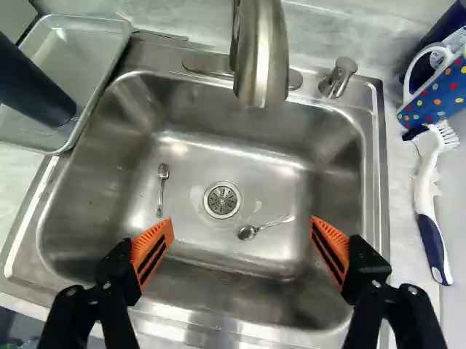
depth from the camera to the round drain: 51 cm.
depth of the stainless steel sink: 53 cm.
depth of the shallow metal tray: 38 cm.
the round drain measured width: 11 cm.
